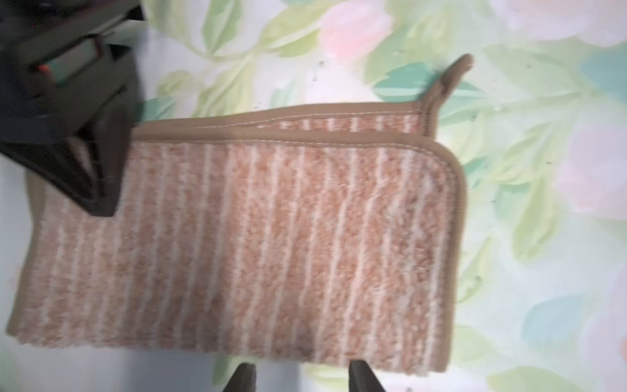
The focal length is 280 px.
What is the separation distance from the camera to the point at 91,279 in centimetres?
16.3

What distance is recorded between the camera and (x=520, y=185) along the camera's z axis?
14.4cm

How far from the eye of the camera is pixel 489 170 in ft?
0.479

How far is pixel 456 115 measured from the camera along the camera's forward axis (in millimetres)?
148

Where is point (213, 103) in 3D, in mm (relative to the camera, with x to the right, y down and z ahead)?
(-59, -50, 163)

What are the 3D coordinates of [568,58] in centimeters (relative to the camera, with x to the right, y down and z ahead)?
(12.5, -6.3, 14.3)

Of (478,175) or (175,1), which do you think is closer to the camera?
(478,175)

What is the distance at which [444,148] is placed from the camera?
0.146 m

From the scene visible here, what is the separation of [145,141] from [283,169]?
85 millimetres

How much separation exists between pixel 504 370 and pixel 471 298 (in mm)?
36

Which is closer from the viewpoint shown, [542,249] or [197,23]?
[542,249]

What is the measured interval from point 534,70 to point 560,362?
0.135m

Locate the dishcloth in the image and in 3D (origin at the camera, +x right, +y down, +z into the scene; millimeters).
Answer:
(257,242), at (-32, 24, 157)

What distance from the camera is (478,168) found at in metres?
0.146

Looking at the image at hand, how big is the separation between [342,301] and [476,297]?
6.8cm

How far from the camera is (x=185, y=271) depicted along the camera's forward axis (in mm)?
161

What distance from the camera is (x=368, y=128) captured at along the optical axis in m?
0.152
